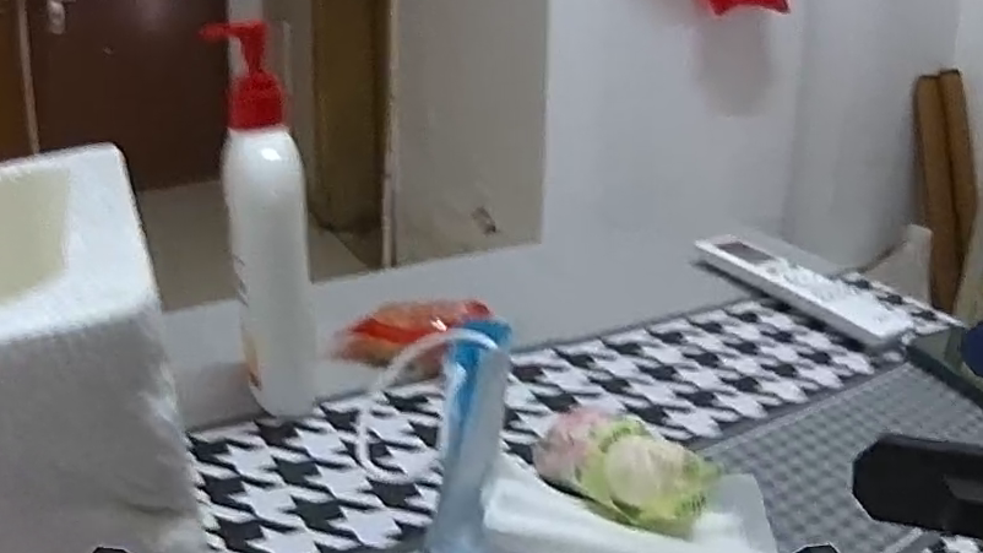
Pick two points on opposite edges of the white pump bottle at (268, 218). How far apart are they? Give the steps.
Real size: about 3.7 cm
Endpoints: (228, 223), (306, 214)
Size in the image = sqrt((306 - 228)^2 + (223 - 214)^2) = 79 px
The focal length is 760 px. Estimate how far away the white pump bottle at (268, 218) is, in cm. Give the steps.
Depth = focal length * real size / size in the image = 760 * 3.7 / 79 = 35.6 cm
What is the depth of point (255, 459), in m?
0.354
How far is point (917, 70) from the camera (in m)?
1.892
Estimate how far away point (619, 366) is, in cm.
43.9
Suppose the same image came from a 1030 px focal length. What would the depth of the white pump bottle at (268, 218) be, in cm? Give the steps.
Depth = focal length * real size / size in the image = 1030 * 3.7 / 79 = 48.2 cm
